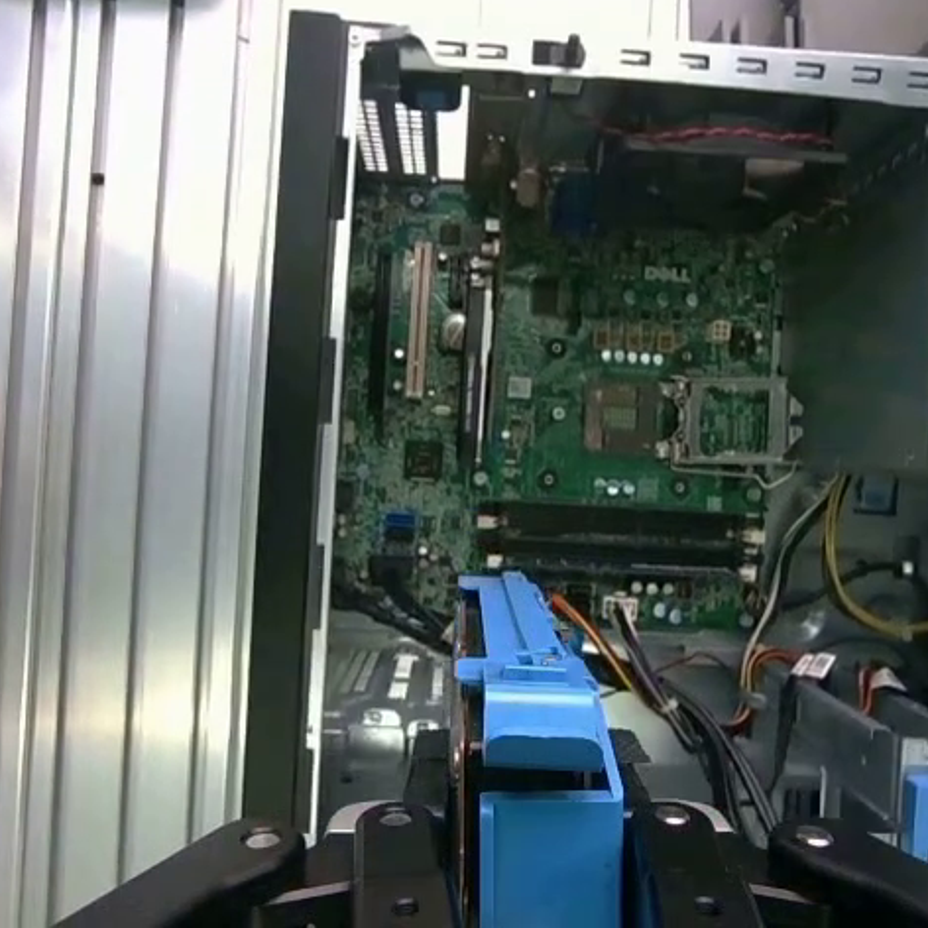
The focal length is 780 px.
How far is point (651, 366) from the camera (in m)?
0.447
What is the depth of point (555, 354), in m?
0.446
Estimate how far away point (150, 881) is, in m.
0.099
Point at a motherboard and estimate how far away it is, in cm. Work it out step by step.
Pixel: (567, 406)
Endpoints: (550, 588), (582, 236)
Apparent span = sqrt((582 - 550)^2 + (588 - 236)^2) = 353 px
Physical span ≈ 20.2 cm
Depth = focal length * physical span / apparent span = 780 * 20.2 / 353 = 44.6 cm
